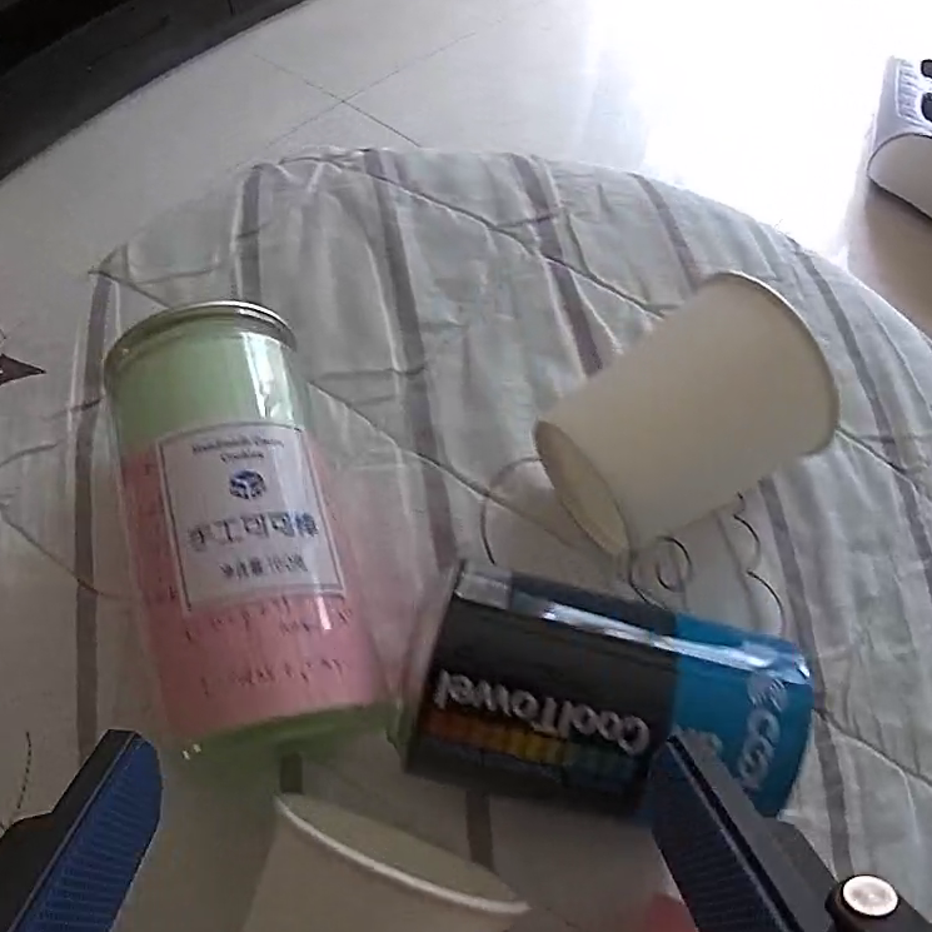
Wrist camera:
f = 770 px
If a robot used the green-and-pink jar at (234, 541)'s position as its estimate of where the dark blue CoolTowel can at (603, 703) is, which way would that estimate be off in the image, right or left?
=> left
If you subtract the horizontal image position of the dark blue CoolTowel can at (603, 703) from that of the green-and-pink jar at (234, 541), measured from the left edge, is the result positive?
=> no
